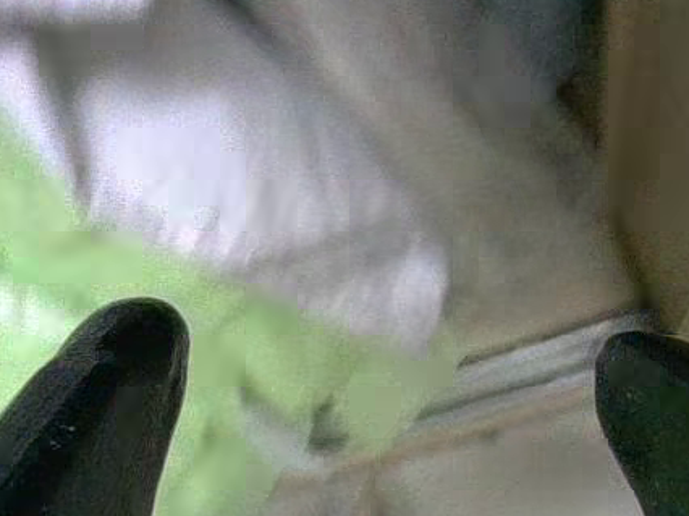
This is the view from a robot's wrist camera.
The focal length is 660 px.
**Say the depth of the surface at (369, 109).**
About 32.3 cm.

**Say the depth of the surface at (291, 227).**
About 29.8 cm.

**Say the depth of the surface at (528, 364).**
About 60.4 cm.

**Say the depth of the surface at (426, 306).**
About 36.9 cm.

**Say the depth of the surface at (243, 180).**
About 27.6 cm.

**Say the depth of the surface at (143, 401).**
About 8.1 cm.

